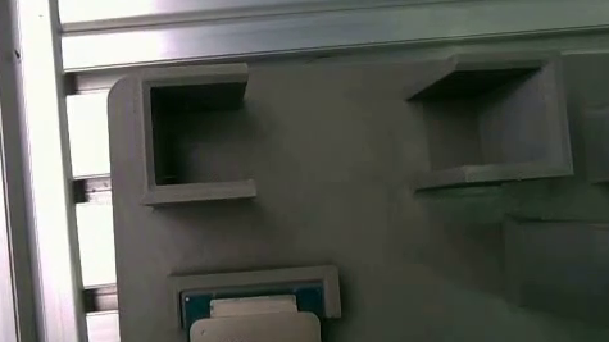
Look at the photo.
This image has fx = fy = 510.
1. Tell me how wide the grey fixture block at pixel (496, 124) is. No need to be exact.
Roughly 2 inches.
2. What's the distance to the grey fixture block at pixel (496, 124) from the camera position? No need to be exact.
Roughly 7 inches.
